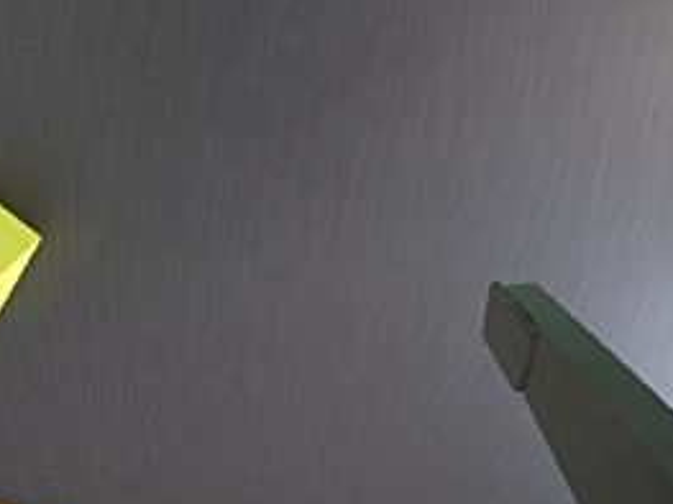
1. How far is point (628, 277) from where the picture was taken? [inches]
Around 7.0 inches
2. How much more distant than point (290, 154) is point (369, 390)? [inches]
Around 1.3 inches
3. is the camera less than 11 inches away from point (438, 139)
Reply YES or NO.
YES
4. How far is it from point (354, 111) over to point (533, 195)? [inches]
Around 2.3 inches
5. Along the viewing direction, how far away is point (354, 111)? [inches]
Around 5.9 inches
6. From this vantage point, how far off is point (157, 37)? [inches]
Around 5.4 inches
